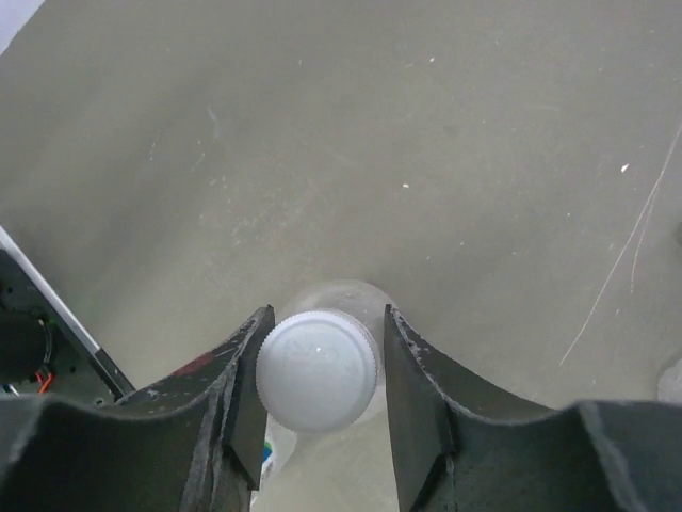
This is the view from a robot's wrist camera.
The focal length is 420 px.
**Question:** Could you estimate how far the point at 37,264 is from the camera in inches? Digits only.
**Answer:** 15.4

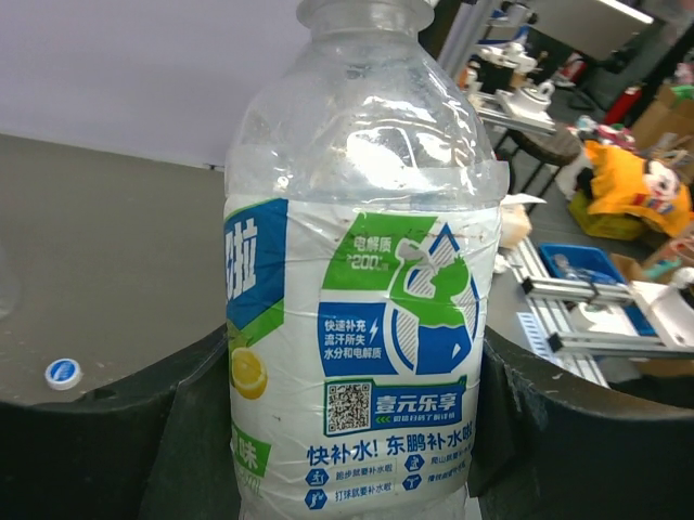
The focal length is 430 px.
**Question:** Could you estimate how far the point at 265,105 is from the camera in inches? Digits only.
**Answer:** 3.5

